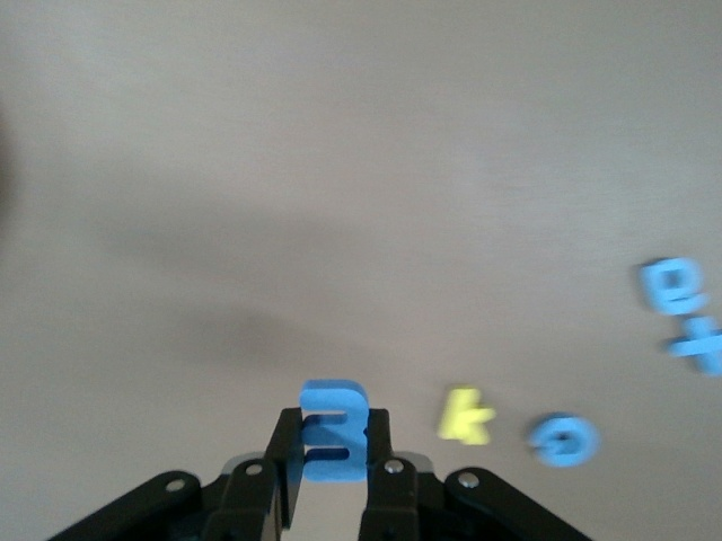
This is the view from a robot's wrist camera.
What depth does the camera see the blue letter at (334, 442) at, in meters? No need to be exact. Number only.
0.15
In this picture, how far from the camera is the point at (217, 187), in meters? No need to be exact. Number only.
0.26
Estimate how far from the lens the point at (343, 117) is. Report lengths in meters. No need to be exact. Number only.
0.25
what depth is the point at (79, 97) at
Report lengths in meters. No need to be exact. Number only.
0.25
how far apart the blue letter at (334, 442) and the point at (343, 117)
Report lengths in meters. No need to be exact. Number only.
0.18
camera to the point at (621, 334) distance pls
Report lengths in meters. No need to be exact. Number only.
0.26
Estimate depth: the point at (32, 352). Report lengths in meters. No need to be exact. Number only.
0.28
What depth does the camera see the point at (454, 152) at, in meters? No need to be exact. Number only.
0.25
